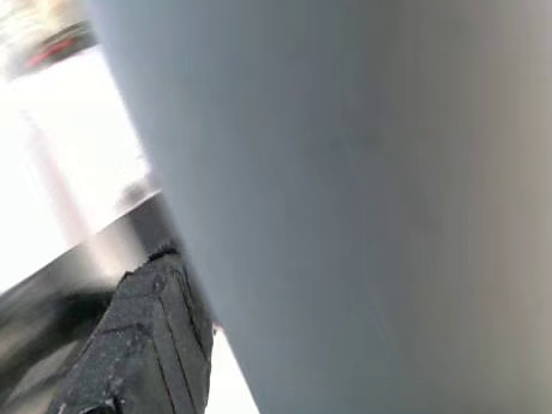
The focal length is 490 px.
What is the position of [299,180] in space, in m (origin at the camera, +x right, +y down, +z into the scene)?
(0.002, -0.002, 0.044)

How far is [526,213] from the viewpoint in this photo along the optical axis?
0.050 m

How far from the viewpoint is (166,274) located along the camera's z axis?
78 millimetres

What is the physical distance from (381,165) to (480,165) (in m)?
0.010

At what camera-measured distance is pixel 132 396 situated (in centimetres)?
6.2

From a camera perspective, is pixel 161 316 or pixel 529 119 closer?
pixel 529 119

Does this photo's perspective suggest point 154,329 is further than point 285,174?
Yes

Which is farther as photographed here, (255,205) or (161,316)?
(161,316)

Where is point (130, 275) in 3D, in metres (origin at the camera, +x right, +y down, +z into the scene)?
(-0.025, 0.011, 0.084)

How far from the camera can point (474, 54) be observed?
0.042 m

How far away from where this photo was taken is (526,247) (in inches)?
2.03

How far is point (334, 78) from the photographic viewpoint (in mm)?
40

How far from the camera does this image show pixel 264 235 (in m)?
0.048

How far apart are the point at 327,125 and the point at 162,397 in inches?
1.84

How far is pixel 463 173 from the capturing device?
4.5 cm

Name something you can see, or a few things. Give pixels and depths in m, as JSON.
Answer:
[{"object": "white plastic table leg", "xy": [349, 173], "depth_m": 0.044}]
